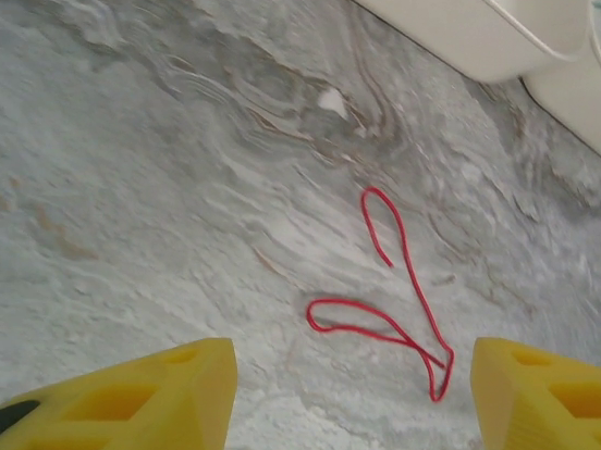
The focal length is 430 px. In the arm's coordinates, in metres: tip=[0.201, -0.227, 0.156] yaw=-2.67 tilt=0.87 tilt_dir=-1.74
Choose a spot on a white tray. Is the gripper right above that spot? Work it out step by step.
White tray: at (498, 8)
Spot straight below the gripper: (183, 324)
Error right in the picture ≈ 0.149 m
Error up in the picture ≈ 0.187 m
Picture right, in the arm's axes = (cos(yaw), sin(yaw)) = (cos(-2.67), sin(-2.67)) = (-0.891, -0.454)
Picture up, in the arm's axes = (-sin(yaw), cos(yaw)) = (0.454, -0.891)
Move = error right × picture right + error up × picture up = 0.149 × (-0.891, -0.454) + 0.187 × (0.454, -0.891) = (-0.048, -0.234) m
New position = tip + move = (0.201, -0.227) + (-0.048, -0.234) = (0.153, -0.461) m
Length of the move = √((-0.048)² + (-0.234)²) = 0.239 m
Lined up (within 0.02 m)? 0.239 ≥ 0.02, so no
